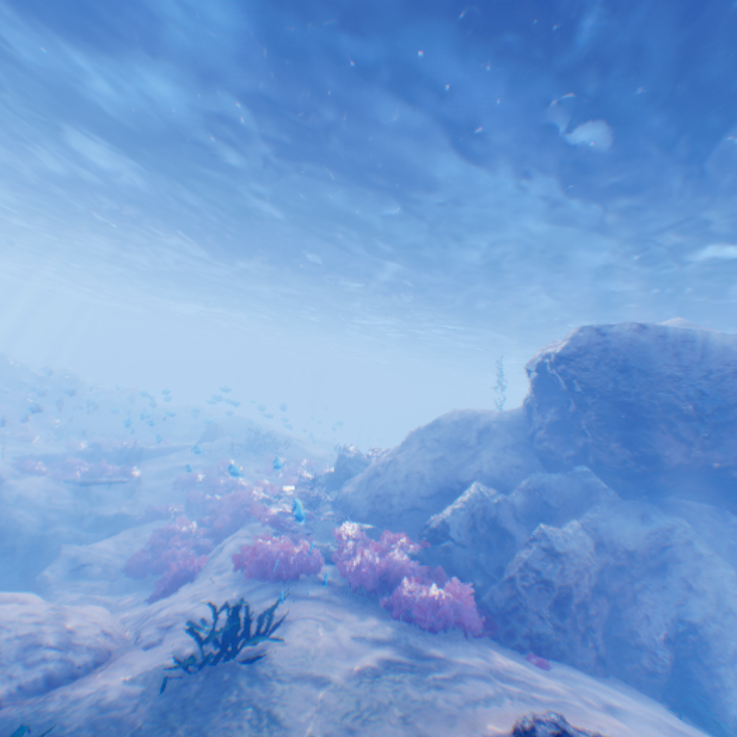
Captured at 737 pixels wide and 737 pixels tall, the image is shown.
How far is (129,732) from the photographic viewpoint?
5.29 metres

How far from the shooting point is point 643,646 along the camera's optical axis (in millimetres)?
9584

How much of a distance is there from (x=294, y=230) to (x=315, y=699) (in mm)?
17975

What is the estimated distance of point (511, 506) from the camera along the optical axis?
11.4 meters

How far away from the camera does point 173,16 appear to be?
9.07 metres

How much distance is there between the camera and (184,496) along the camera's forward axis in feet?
64.4

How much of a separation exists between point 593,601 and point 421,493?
501 centimetres

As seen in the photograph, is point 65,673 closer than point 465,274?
Yes

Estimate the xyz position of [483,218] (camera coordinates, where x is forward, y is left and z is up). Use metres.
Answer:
(15.56, -3.89, 5.12)

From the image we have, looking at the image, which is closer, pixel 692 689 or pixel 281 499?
pixel 692 689

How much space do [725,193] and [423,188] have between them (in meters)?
7.78

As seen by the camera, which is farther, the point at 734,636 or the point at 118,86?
the point at 118,86

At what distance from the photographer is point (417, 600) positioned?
8.32 m

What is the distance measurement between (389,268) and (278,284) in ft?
35.2

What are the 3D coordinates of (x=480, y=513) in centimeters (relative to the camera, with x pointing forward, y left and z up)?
(1094, -266, -347)

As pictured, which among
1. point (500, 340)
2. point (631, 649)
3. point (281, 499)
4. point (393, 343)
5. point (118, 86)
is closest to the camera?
point (631, 649)

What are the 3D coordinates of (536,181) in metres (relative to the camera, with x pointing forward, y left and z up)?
(12.81, -4.67, 5.21)

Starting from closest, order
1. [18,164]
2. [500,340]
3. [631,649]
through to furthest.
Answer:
1. [631,649]
2. [18,164]
3. [500,340]

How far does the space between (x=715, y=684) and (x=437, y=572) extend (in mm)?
6249

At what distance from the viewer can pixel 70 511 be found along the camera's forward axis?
1654 cm

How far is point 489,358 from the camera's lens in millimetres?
44822

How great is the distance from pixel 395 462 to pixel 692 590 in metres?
7.67

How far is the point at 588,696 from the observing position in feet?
22.5
